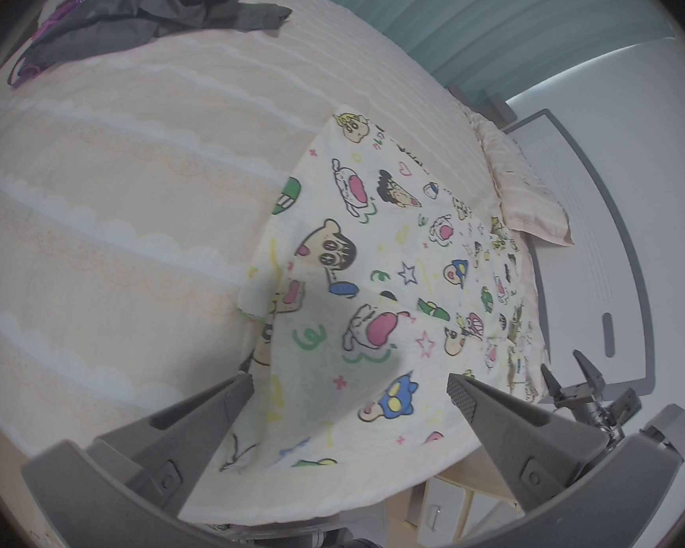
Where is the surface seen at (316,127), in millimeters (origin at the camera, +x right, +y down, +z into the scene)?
(-27, -143, 174)

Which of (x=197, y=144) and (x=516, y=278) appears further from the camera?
(x=516, y=278)

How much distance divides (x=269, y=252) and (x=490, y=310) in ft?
1.128

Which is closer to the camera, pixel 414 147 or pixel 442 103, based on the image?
pixel 414 147

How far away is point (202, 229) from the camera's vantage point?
106 millimetres

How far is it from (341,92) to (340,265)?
24.5 centimetres

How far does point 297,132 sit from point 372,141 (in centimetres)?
9.4

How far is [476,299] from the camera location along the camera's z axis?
0.869ft

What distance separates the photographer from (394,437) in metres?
0.126

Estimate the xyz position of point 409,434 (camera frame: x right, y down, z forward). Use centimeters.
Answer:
(5.4, 13.0, 13.4)

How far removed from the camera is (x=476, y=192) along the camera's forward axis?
0.403 metres

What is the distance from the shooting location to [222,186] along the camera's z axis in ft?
0.384

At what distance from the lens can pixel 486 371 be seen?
22.1cm

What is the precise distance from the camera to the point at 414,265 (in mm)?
200

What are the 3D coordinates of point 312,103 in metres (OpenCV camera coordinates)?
(-0.034, -0.183, 0.181)

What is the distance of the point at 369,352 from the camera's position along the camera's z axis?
5.00 inches

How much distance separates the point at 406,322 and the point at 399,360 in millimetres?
30

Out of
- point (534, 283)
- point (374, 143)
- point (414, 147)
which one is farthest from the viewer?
point (534, 283)

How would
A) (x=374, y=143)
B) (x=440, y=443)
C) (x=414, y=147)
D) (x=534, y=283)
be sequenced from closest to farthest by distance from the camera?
(x=440, y=443), (x=374, y=143), (x=414, y=147), (x=534, y=283)

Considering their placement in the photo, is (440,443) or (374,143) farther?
(374,143)

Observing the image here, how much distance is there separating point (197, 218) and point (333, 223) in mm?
93

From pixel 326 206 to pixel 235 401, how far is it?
0.137 m

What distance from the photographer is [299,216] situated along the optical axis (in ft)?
0.456
